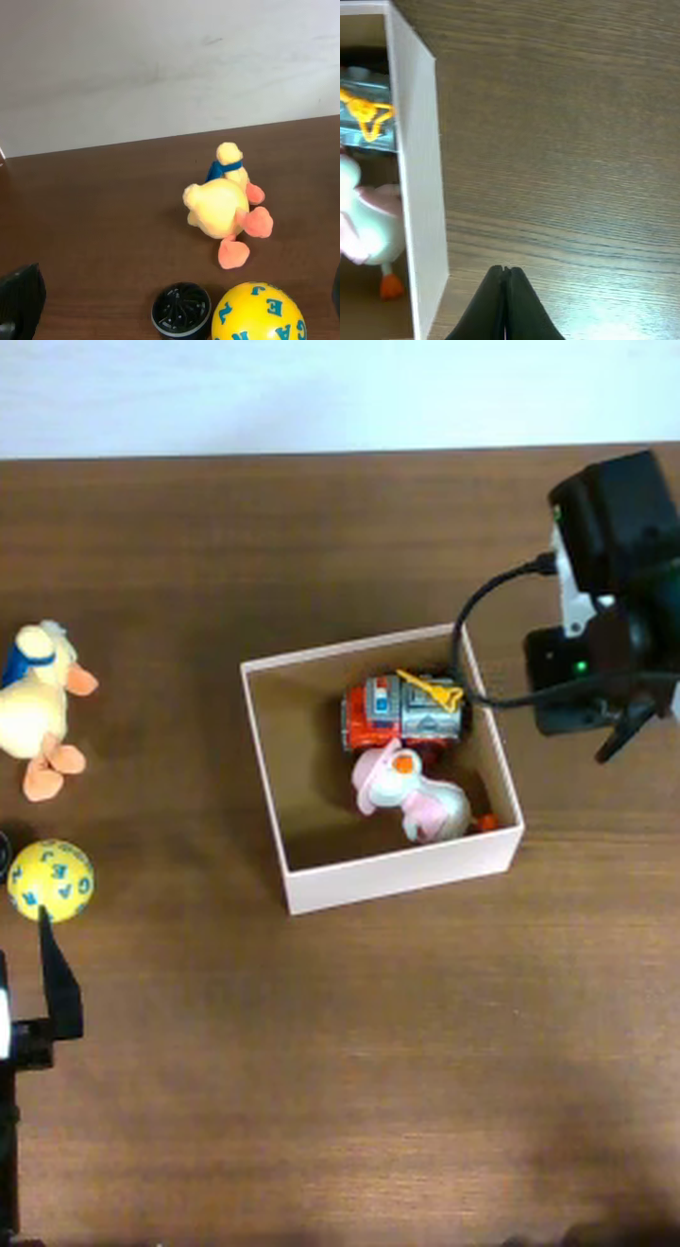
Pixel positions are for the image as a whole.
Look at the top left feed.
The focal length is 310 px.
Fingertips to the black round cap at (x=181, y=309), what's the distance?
17.7 centimeters.
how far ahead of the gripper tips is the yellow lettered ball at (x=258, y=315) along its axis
7.3 centimeters.
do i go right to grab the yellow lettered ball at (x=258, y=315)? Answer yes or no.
Yes.
